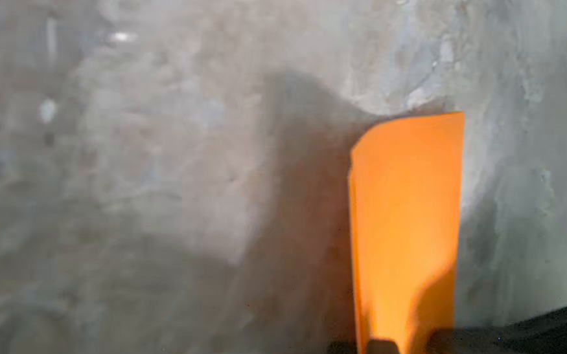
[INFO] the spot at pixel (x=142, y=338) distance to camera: 80 millimetres.
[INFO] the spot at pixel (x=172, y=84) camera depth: 74 millimetres.
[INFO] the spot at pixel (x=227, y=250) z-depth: 84 millimetres.
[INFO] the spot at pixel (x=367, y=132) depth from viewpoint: 94 millimetres.
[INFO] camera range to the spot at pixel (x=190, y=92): 76 millimetres.
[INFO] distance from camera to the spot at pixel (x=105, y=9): 67 millimetres.
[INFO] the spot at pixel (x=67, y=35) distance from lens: 65 millimetres.
